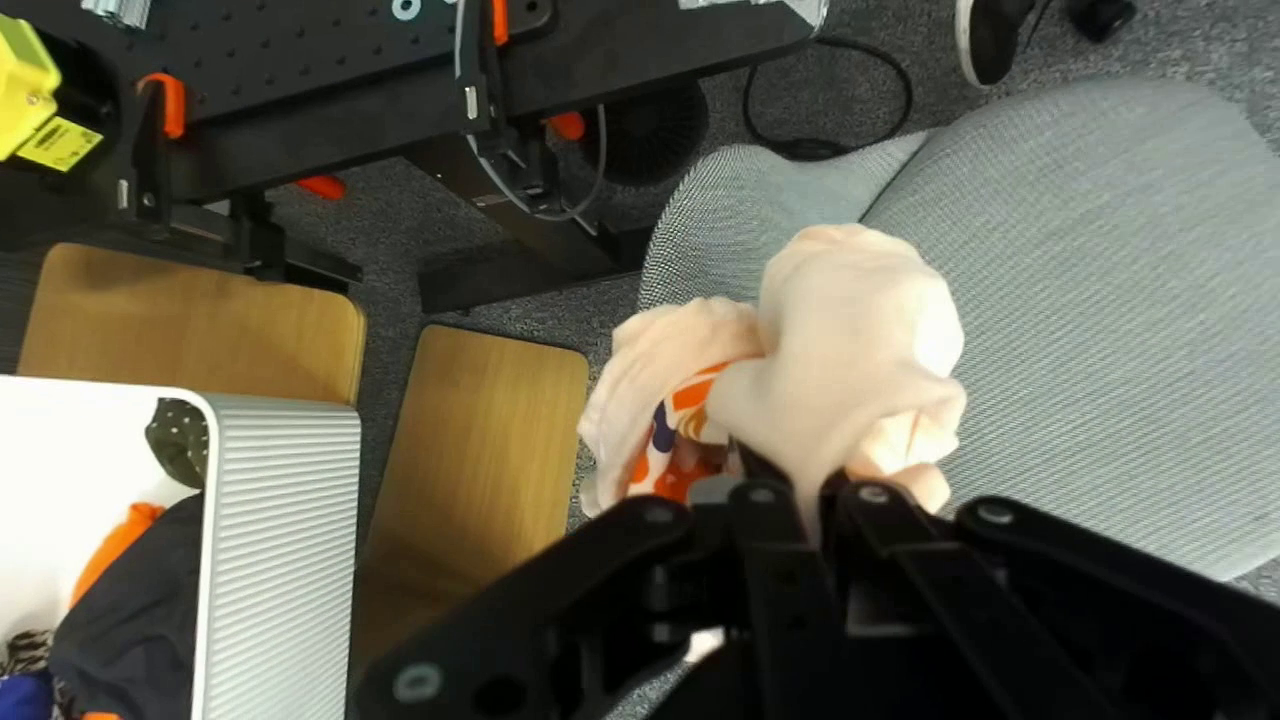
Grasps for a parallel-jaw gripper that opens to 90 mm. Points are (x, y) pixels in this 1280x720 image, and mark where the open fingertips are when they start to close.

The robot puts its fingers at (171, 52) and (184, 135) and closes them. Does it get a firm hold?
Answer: No

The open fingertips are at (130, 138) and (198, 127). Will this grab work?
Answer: Yes

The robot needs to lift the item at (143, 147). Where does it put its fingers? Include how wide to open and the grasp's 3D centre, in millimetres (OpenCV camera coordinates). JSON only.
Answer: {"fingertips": [[200, 75], [254, 149]], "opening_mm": 59, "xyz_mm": [-269, -163, 476]}

